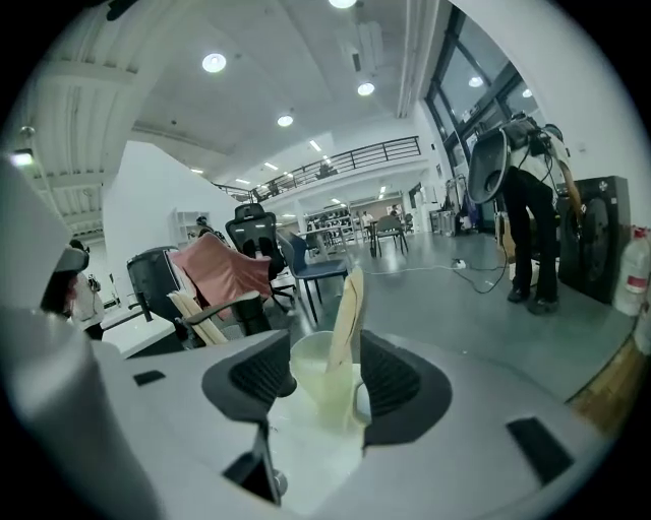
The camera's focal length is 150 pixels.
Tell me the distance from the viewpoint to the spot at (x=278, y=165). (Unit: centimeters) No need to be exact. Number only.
673
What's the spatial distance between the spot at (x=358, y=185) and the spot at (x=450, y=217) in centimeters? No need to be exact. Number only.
350
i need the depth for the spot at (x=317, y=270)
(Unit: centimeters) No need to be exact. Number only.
122
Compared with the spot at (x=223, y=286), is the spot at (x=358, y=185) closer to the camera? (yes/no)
No.
